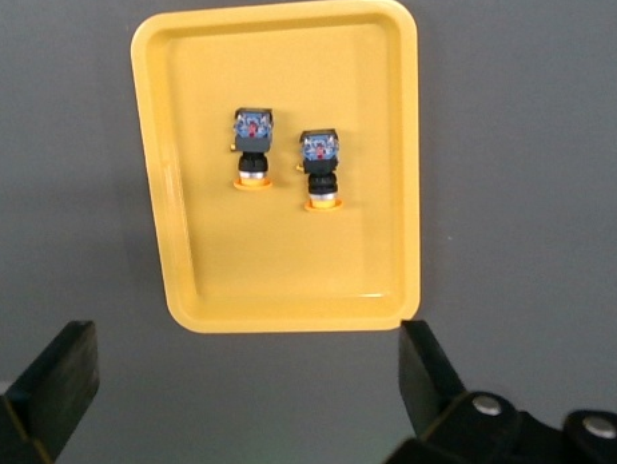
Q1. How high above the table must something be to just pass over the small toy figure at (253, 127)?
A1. 34mm

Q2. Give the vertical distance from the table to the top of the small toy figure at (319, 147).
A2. 34mm

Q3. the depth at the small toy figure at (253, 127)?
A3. 495mm

